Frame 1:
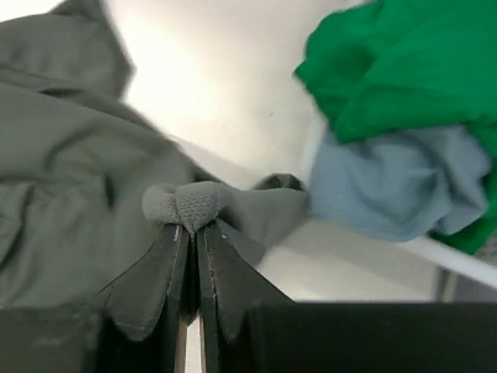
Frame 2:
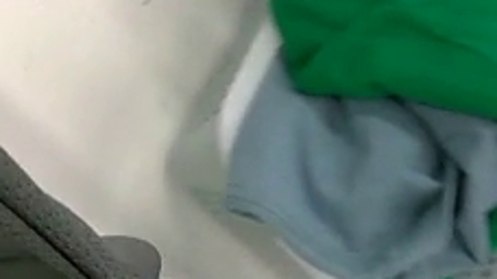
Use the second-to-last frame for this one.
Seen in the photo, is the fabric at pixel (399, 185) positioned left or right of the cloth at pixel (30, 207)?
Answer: Right
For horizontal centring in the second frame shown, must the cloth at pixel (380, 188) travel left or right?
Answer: Left
